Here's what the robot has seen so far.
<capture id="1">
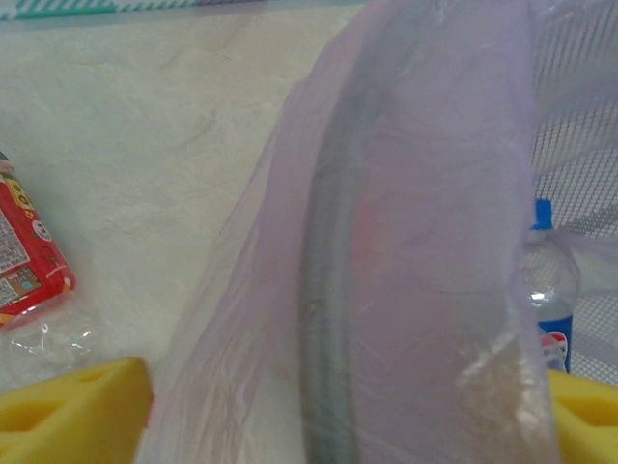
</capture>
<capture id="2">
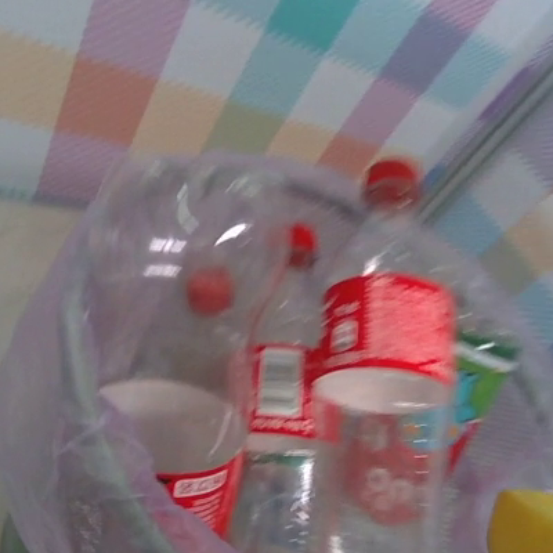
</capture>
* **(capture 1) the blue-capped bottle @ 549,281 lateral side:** Right
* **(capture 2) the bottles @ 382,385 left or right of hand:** Right
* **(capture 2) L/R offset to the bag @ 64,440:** 1.9 inches left
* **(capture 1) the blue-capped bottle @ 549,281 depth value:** 9.2 inches
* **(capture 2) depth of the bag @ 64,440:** 6.1 inches
